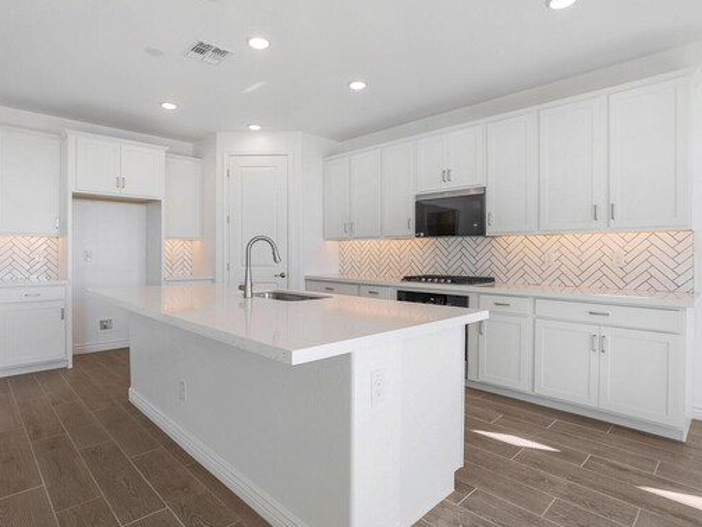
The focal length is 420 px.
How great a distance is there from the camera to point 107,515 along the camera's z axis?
5.86 ft

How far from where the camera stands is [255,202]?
493 cm

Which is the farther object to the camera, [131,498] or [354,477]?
[131,498]

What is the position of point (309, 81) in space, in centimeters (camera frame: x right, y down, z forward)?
(-36, -155, 353)

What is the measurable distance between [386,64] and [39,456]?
344 centimetres

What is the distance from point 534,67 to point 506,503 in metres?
3.00

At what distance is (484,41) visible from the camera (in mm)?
2863

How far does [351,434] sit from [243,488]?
859mm

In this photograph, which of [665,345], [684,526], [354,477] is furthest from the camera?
[665,345]

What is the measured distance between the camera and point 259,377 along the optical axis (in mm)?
1912

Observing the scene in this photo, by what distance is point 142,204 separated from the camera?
500 cm

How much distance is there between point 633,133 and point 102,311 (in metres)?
5.33

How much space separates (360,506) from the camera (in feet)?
4.88

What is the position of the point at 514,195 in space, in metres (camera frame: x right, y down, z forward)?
(1.35, -0.57, 3.57)

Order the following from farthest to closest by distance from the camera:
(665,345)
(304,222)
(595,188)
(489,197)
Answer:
(304,222) → (489,197) → (595,188) → (665,345)

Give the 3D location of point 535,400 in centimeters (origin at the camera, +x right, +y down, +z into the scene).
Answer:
(138, 103, 326)

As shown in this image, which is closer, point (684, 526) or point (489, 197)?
point (684, 526)

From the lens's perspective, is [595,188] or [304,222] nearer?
[595,188]

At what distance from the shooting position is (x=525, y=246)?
3.83m

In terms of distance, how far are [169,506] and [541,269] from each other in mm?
3271

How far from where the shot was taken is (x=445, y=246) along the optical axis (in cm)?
441

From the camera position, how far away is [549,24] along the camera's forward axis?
2.66 meters

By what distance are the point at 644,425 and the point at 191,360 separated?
2.87 meters
